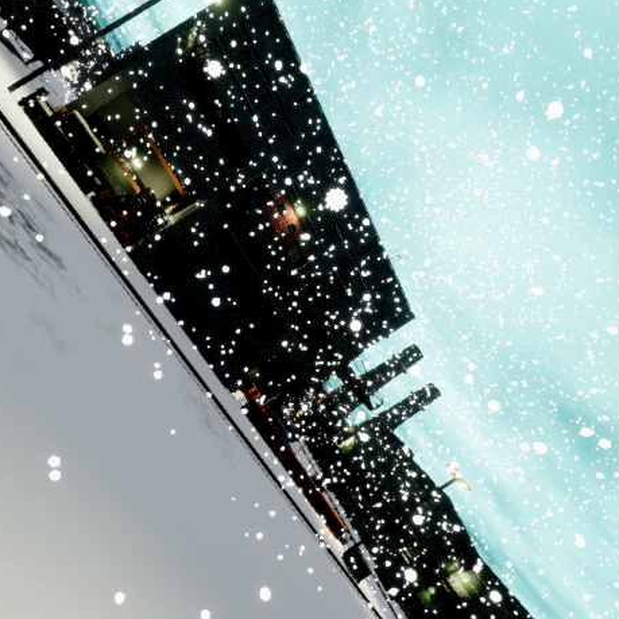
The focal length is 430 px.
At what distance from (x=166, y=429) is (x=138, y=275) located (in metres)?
10.9

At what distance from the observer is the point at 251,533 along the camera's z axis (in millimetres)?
12184

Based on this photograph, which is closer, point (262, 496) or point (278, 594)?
point (278, 594)

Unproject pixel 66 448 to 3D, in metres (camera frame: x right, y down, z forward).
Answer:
(-3.59, 2.05, 5.93)

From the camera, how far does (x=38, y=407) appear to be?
5.90m

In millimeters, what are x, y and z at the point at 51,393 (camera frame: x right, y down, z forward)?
(-4155, 1349, 6513)

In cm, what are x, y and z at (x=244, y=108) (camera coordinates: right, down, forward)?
(-403, -1194, 2655)

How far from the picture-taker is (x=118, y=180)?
26908mm

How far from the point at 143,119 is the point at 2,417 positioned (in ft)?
84.8

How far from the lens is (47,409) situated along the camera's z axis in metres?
6.11

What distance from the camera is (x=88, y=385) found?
797 cm

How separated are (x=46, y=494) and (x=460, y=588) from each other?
85128mm

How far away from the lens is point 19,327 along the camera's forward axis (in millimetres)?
6845

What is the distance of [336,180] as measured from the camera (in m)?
31.5

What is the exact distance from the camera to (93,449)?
6635 mm

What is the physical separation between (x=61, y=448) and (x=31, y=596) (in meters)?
2.34

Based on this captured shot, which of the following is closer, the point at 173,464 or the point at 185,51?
the point at 173,464

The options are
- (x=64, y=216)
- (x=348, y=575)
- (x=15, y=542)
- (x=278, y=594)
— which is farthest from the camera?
(x=348, y=575)

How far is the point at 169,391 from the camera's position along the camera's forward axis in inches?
522

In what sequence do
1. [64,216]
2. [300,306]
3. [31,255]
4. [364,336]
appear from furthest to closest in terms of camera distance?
1. [364,336]
2. [300,306]
3. [64,216]
4. [31,255]

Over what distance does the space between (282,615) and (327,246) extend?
2561 centimetres

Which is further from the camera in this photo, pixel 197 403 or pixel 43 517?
pixel 197 403

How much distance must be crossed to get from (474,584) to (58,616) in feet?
280
